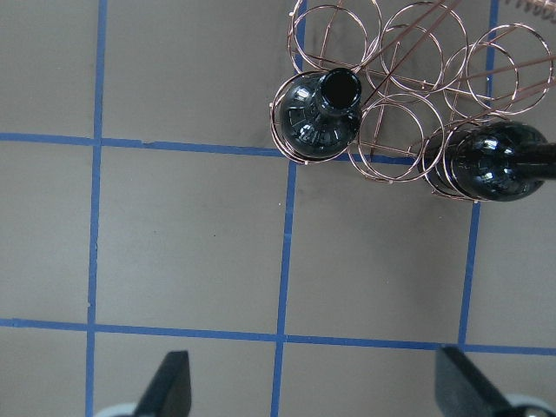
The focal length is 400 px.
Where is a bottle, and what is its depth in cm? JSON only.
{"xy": [321, 103], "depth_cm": 25.7}
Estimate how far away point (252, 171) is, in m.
0.51
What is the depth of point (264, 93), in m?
0.50
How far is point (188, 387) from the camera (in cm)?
14.5
